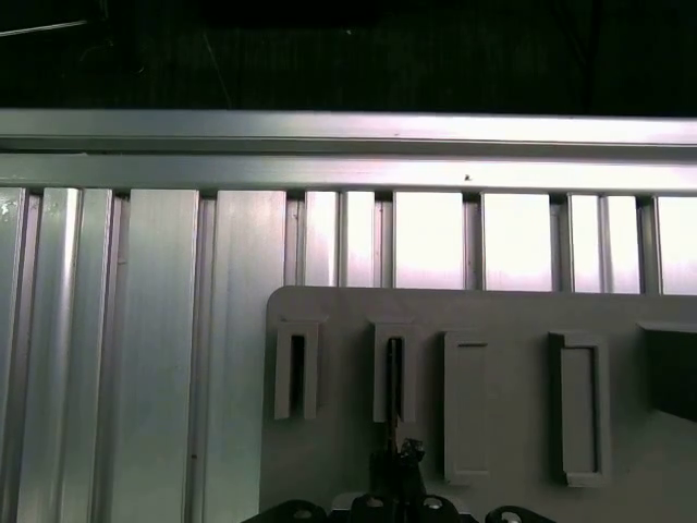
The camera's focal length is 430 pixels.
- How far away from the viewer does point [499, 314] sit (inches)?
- ~7.1 inches
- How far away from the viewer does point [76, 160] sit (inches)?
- ~7.6 inches
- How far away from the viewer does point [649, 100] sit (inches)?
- ~38.6 inches
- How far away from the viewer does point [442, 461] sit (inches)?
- ~6.9 inches
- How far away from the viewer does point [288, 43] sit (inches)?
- ~38.9 inches
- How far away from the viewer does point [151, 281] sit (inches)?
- ~7.4 inches
